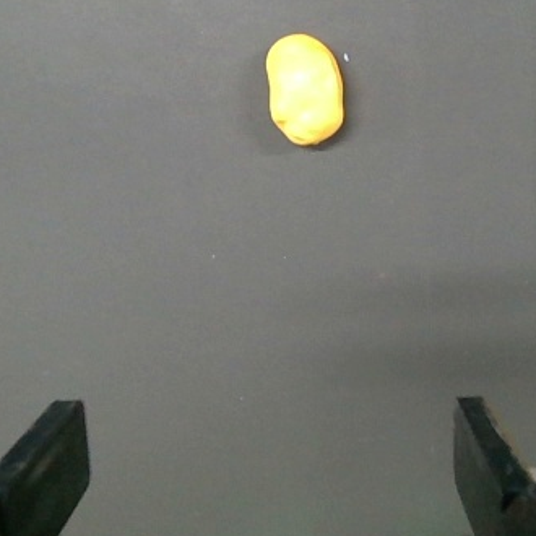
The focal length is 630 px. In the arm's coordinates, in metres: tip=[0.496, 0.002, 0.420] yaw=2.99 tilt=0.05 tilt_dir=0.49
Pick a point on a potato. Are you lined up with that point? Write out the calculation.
Potato: at (307, 90)
Where the gripper would land: (321, 213)
Error right in the image ≈ -0.008 m
Error up in the image ≈ 0.110 m
Image right, in the arm's axes = (cos(yaw), sin(yaw)) = (cos(2.99), sin(2.99)) = (-0.989, 0.151)
Image up, in the arm's axes = (-sin(yaw), cos(yaw)) = (-0.151, -0.989)
Move = error right × image right + error up × image up = -0.008 × (-0.989, 0.151) + 0.110 × (-0.151, -0.989) = (-0.009, -0.110) m
Goal = tip + move = (0.496, 0.002) + (-0.009, -0.110) = (0.487, -0.108) m
Length of the move = √((-0.009)² + (-0.110)²) = 0.110 m
Lined up (within 0.02 m)? 0.110 ≥ 0.02, so no
